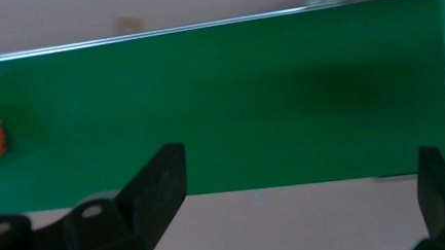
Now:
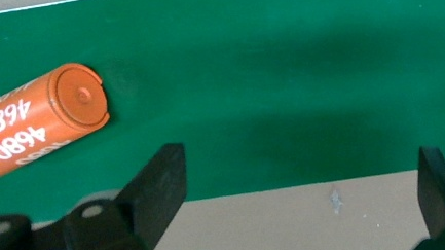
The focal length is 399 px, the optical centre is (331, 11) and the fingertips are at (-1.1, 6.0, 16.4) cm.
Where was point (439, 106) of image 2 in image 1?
[313, 139]
